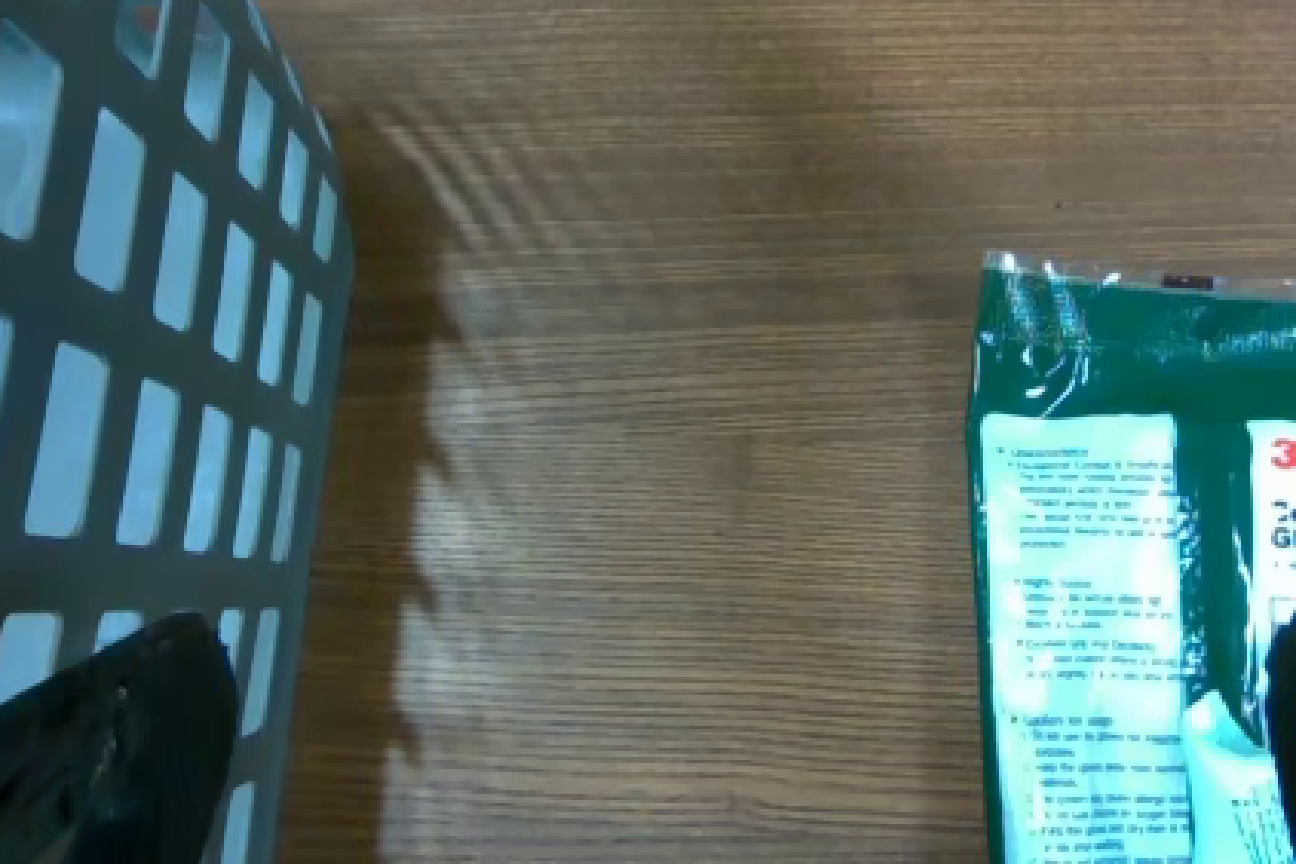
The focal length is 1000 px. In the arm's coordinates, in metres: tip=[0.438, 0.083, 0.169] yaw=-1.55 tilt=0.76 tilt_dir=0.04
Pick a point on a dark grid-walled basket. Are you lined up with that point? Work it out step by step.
Dark grid-walled basket: pixel (65, 249)
Going straight down, the gripper lands at: (762, 642)
Gap right in the image ≈ -0.099 m
Gap up in the image ≈ 0.054 m
Image right, in the arm's axes = (cos(yaw), sin(yaw)) = (cos(-1.55), sin(-1.55)) = (0.021, -1.000)
Image up, in the arm's axes = (-sin(yaw), cos(yaw)) = (1.000, 0.021)
Move = gap right × image right + gap up × image up = -0.099 × (0.021, -1.000) + 0.054 × (1.000, 0.021) = (0.052, 0.100) m
Goal = tip + move = (0.438, 0.083) + (0.052, 0.100) = (0.490, 0.183) m
Distance to move = √(0.052² + 0.100²) = 0.113 m
Lined up (within 0.02 m)? 0.113 ≥ 0.02, so no
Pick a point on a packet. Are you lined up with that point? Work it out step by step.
Packet: pixel (1217, 467)
Going straight down, the gripper lands at: (762, 642)
Gap right in the image ≈ 0.123 m
Gap up in the image ≈ 0.045 m
Image right, in the arm's axes = (cos(yaw), sin(yaw)) = (cos(-1.55), sin(-1.55)) = (0.021, -1.000)
Image up, in the arm's axes = (-sin(yaw), cos(yaw)) = (1.000, 0.021)
Move = gap right × image right + gap up × image up = 0.123 × (0.021, -1.000) + 0.045 × (1.000, 0.021) = (0.048, -0.122) m
Goal = tip + move = (0.438, 0.083) + (0.048, -0.122) = (0.486, -0.039) m
Distance to move = √(0.048² + (-0.122)²) = 0.131 m
Lined up (within 0.02 m)? 0.131 ≥ 0.02, so no
